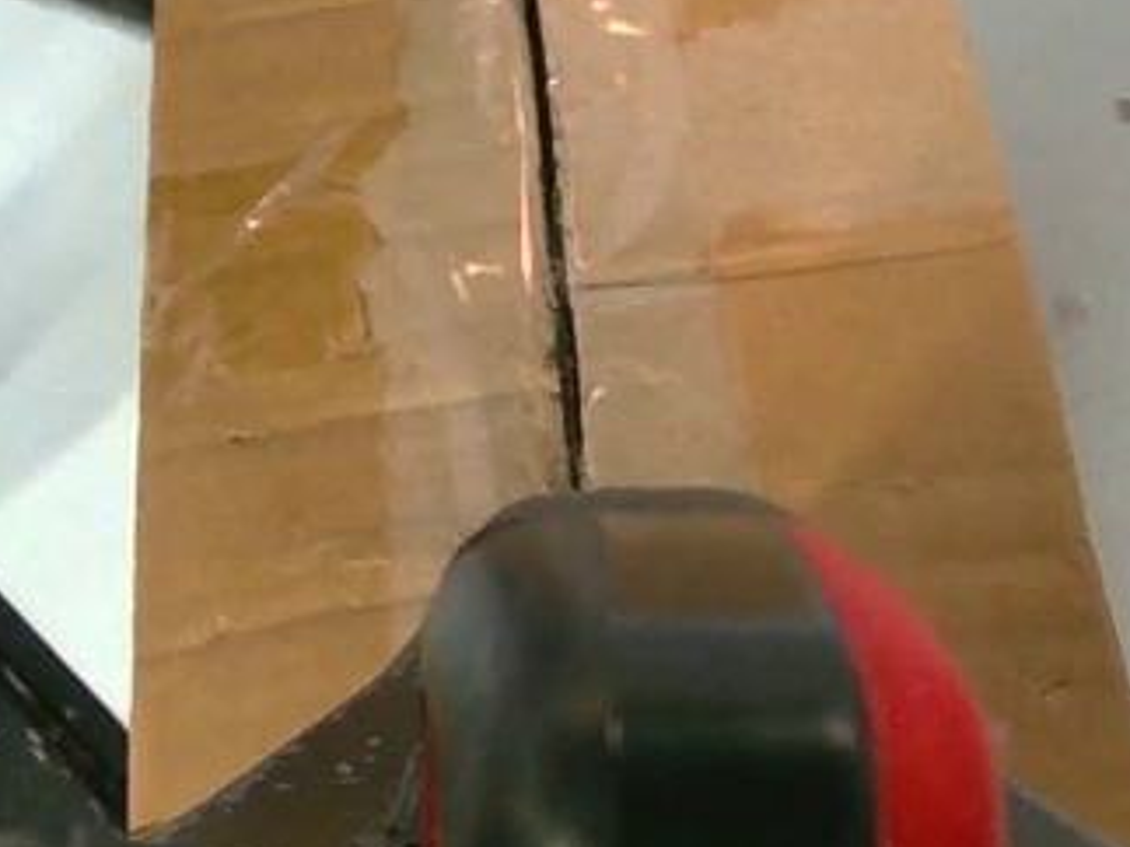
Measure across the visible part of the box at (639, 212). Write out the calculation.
True span ≈ 13.1 cm
Endpoints: (153, 204), (1013, 219)
Span in the image = √((1013 − 153)² + (219 − 204)²) = 860 px
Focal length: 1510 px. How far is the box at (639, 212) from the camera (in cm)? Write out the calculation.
Depth = focal length × true span / span in the image = 1510 × 13.1 / 860 = 23.0 cm
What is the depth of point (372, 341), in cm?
22.1
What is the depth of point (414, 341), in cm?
22.0
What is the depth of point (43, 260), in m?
0.51
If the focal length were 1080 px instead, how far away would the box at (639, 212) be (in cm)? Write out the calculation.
Depth = focal length × true span / span in the image = 1080 × 13.1 / 860 = 16.5 cm
